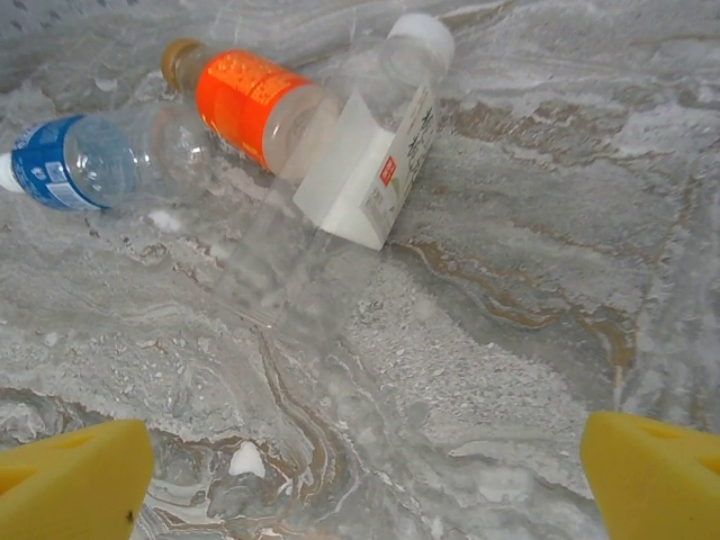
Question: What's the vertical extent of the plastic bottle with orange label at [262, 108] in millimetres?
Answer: It stands 64 mm high.

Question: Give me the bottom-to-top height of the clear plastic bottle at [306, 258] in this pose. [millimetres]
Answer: It's 60 mm tall.

